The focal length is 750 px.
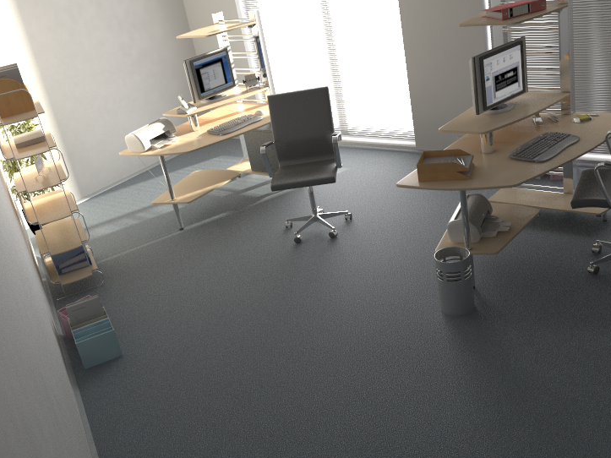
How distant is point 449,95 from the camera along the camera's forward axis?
22.0 feet

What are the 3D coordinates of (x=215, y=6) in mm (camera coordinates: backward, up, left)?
(-8082, 2374, 956)

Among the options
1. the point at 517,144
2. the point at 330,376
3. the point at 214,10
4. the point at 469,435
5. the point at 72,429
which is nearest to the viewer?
the point at 72,429

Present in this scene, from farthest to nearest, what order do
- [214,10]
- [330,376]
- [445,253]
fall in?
1. [214,10]
2. [445,253]
3. [330,376]

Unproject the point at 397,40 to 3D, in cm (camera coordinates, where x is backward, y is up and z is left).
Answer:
(-704, 176, -86)

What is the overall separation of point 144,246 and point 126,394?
2.15 meters

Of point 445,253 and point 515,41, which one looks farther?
point 515,41

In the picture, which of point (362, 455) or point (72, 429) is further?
point (362, 455)

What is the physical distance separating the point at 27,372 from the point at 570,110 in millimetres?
4170

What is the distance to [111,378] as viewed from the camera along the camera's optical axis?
4.53 m

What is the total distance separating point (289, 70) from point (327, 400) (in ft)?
15.5

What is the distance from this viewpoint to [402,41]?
7013 mm

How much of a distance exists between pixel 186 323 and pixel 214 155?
3.63 metres

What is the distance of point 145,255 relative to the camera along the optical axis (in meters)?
6.14

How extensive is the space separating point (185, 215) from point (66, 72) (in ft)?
6.43

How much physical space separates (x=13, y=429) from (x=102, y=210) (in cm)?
603

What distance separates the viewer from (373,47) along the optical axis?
7.11 metres

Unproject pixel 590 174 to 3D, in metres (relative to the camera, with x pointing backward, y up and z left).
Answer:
(-4.66, 0.34, -1.77)

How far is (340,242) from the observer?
570 centimetres

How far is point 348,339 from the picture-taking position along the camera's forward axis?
4.46 m

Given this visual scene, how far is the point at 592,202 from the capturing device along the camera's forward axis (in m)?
4.34

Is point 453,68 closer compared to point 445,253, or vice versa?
point 445,253

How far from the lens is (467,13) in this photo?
6281 millimetres
